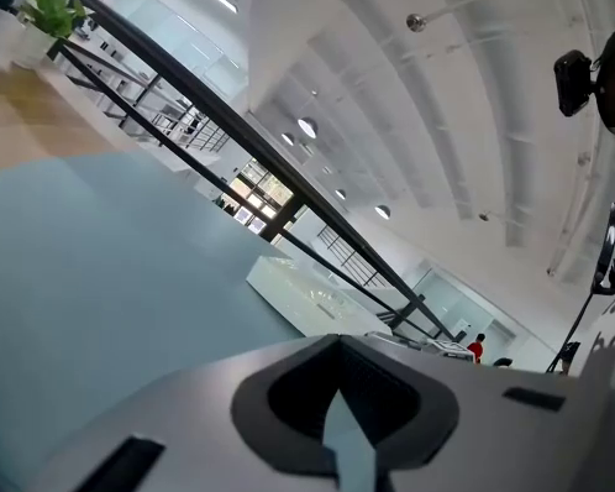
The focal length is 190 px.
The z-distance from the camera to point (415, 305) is 1.39 m.
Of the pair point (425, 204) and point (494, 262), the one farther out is point (425, 204).
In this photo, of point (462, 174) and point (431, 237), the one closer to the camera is point (462, 174).
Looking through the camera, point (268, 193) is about 6.96 m away.
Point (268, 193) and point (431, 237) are 5.79 m apart.
